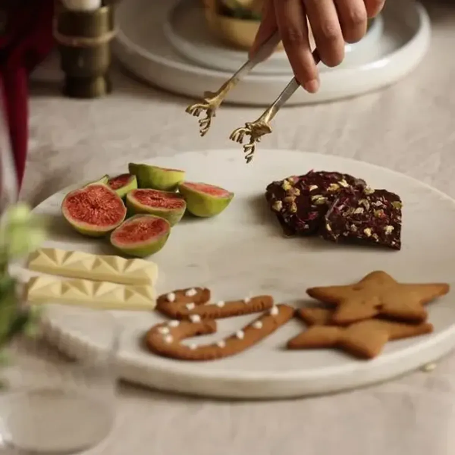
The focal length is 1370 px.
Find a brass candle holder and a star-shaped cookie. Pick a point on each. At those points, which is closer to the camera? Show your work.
Brass candle holder: pixel (85, 50), depth ≈ 115.8 cm
Star-shaped cookie: pixel (352, 334), depth ≈ 82.1 cm
Comparison: 82.1 < 115.8
Closer: star-shaped cookie
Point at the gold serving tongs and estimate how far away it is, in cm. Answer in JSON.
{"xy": [265, 118], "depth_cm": 91.4}
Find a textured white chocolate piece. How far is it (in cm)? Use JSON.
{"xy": [93, 267], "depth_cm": 87.9}
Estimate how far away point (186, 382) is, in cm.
80.4
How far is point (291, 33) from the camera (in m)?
0.917
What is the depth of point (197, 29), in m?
1.286
